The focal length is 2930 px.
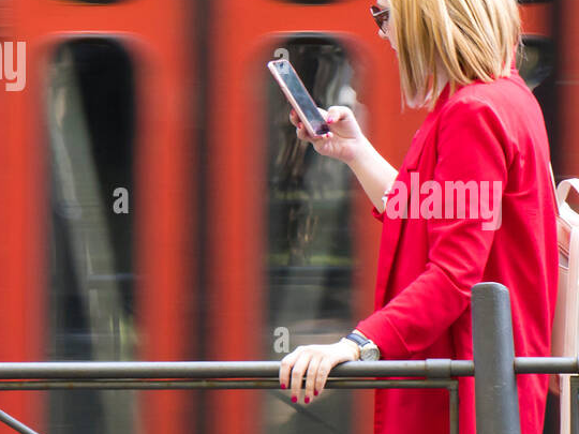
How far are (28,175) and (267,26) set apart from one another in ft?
2.55

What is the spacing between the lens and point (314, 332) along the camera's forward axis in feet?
26.8

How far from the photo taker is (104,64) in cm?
816

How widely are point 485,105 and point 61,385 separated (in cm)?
143

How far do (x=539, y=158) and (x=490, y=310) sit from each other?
34cm

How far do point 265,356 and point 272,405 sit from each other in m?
0.15

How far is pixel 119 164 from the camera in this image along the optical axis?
8124 mm

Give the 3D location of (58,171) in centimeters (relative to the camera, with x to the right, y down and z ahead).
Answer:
(-63, -12, 810)

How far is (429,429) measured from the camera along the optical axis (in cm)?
628

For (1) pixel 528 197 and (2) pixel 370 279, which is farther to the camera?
(2) pixel 370 279

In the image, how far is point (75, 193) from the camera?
811 centimetres

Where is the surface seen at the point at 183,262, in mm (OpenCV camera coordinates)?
(-290, 124, 8096)

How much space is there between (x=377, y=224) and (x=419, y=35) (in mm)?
2146

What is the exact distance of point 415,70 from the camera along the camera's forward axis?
6.14 m

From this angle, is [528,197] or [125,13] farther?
[125,13]

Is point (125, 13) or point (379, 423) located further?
point (125, 13)

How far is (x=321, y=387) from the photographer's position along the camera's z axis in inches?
234

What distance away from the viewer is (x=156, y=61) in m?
8.16

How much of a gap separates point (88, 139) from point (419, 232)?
2.19 m

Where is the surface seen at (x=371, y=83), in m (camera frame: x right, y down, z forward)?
(0.23, -0.37, 8.20)

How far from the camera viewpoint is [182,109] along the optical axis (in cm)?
817
